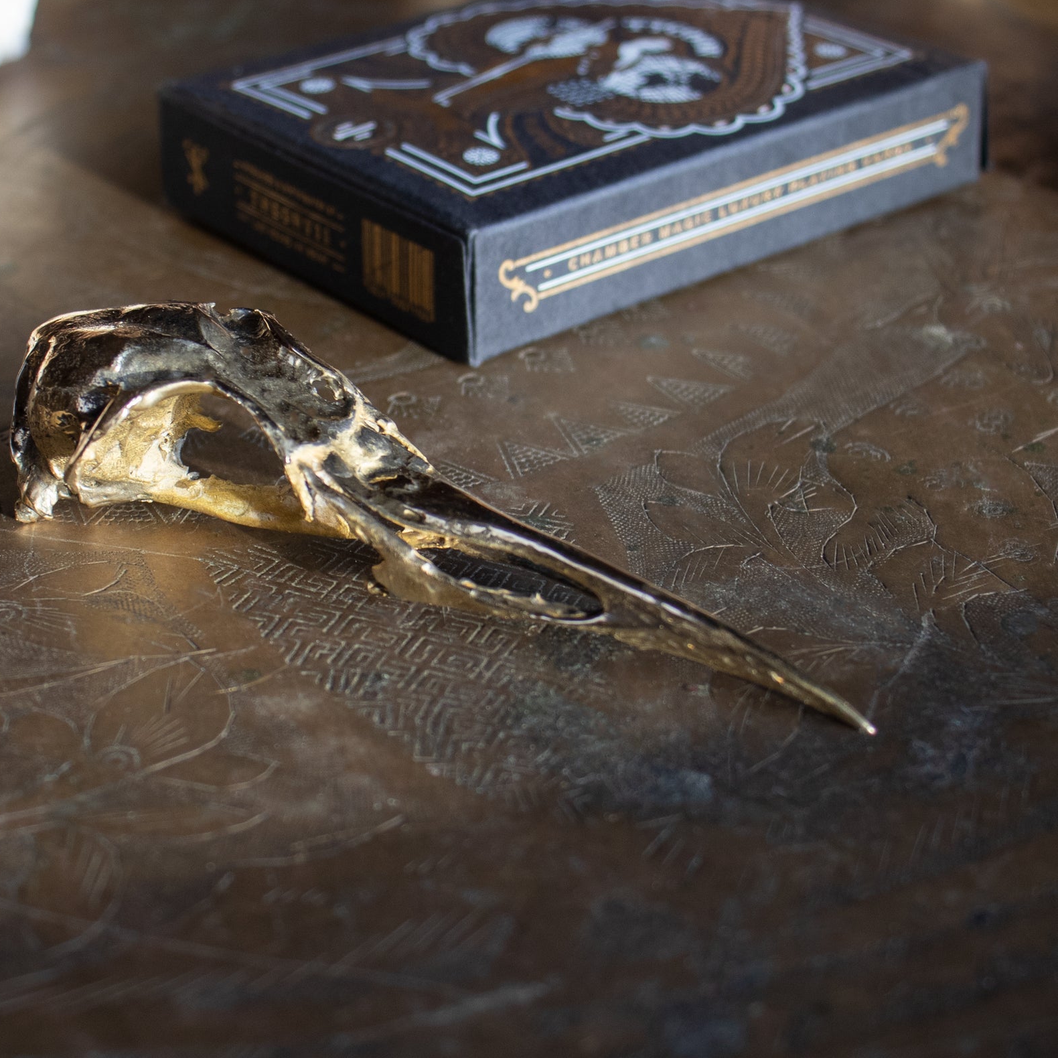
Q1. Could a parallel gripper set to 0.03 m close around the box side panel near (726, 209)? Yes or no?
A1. Yes.

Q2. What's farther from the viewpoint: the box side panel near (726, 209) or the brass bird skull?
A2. The box side panel.

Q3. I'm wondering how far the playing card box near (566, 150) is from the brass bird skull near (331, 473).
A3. Roughly 0.07 m.

